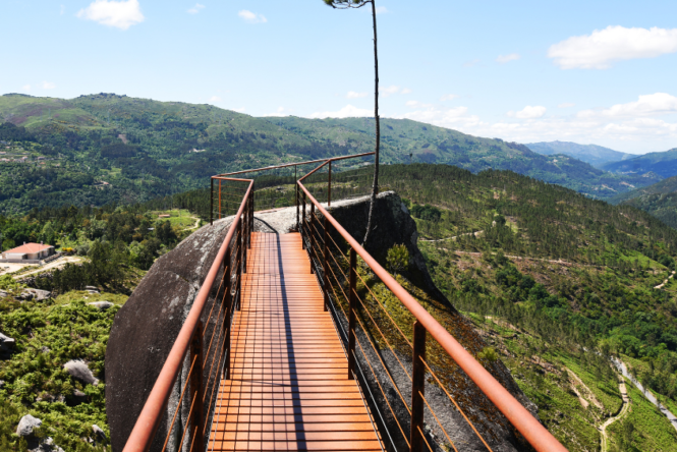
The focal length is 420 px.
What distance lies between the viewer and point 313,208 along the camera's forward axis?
7.80 m

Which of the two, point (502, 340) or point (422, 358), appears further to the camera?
point (502, 340)

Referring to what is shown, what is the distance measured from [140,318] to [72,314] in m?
12.6

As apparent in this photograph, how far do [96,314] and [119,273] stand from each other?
3801 cm

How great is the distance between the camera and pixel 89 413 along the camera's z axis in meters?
13.1

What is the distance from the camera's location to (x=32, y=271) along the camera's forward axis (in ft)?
176

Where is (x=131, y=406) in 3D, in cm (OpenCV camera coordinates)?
(-341, 298, 695)

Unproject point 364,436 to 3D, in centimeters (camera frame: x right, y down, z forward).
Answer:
(21, 168, 341)

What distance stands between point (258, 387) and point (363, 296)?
503 cm

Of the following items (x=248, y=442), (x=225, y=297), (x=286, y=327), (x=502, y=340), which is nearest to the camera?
(x=248, y=442)

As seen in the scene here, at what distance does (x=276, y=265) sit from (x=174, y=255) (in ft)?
8.73

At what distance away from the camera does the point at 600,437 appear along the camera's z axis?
175ft

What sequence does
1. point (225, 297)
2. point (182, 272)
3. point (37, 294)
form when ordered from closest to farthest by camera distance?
point (225, 297), point (182, 272), point (37, 294)

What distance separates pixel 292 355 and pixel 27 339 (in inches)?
590

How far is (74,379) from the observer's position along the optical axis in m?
14.1

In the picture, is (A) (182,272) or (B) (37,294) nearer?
(A) (182,272)

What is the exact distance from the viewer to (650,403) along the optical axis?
7307cm

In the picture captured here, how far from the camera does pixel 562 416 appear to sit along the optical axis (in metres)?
51.0

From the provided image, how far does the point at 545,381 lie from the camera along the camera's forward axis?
57.8 meters

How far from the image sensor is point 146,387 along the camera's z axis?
6.86m

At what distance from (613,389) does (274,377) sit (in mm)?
84184

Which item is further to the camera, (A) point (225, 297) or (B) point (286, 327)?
(B) point (286, 327)

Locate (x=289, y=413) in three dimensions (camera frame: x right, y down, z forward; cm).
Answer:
(-42, 161, 364)
